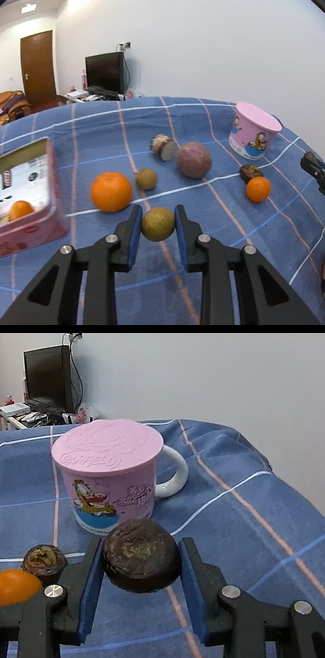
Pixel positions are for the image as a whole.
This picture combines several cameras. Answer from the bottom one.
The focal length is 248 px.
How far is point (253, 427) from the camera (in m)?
0.798
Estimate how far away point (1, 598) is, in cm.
14.1
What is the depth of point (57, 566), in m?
0.178
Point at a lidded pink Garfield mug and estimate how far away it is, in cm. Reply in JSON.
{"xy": [110, 477], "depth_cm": 19.2}
